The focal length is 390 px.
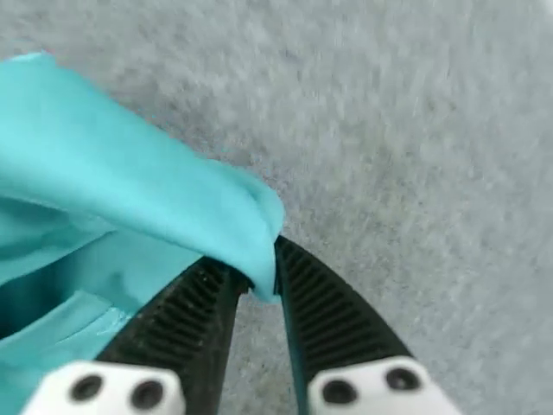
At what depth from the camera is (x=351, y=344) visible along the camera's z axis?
87 mm

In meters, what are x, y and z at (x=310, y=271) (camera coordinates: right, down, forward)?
(0.011, 0.021, 0.114)

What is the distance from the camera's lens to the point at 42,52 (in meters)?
0.17

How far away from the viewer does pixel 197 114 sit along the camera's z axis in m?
0.20

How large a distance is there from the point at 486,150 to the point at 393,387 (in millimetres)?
258

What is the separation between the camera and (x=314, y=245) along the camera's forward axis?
0.23 m

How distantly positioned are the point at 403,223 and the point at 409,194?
20mm

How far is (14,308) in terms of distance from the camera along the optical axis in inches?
6.22

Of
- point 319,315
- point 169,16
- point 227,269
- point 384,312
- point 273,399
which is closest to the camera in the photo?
point 319,315

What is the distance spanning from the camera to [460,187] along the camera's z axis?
0.28 m

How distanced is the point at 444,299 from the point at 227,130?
188mm

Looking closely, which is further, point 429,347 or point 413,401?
point 429,347

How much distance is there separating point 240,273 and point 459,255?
0.679ft

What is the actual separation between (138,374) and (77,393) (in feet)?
0.04

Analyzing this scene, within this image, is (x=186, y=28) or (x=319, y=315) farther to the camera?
(x=186, y=28)

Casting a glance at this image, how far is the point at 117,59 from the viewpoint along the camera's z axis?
7.23 inches

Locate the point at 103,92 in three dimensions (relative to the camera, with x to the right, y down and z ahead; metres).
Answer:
(-0.078, -0.051, 0.182)

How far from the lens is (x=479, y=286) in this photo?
284 mm

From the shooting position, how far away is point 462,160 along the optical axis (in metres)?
0.28

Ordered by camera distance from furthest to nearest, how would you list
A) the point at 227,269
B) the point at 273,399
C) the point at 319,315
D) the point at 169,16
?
the point at 273,399, the point at 169,16, the point at 227,269, the point at 319,315

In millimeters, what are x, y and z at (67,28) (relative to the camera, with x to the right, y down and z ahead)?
(-91, -77, 175)

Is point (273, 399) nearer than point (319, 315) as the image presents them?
No

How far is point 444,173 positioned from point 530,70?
12.0cm
